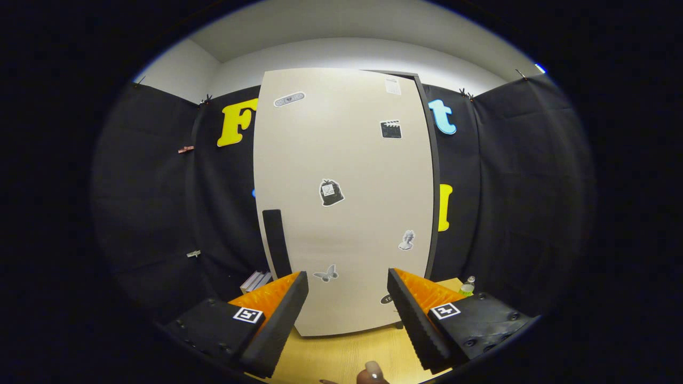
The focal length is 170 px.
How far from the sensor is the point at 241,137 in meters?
0.711

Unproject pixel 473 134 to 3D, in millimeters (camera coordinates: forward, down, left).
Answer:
(759, -439, -751)

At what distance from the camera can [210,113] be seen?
0.684 m

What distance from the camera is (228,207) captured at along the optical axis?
73.3cm

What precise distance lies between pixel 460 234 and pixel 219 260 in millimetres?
1383

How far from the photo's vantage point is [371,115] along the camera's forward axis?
0.300 metres

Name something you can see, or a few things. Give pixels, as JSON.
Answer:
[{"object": "pale wooden tabletop", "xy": [341, 354]}, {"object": "slim black vertical bar handle", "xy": [276, 242]}]

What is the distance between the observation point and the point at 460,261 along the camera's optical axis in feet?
2.822

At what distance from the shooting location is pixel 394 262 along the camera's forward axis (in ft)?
1.123

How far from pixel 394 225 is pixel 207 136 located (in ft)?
3.430

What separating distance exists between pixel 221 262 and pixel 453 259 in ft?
4.486

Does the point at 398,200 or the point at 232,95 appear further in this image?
the point at 232,95

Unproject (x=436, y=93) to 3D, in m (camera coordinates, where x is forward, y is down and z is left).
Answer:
(0.747, -0.721, -0.538)

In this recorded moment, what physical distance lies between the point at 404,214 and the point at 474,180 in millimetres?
783

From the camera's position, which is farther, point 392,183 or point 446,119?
point 446,119

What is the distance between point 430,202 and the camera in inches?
13.36

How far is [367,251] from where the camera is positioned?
32.8cm
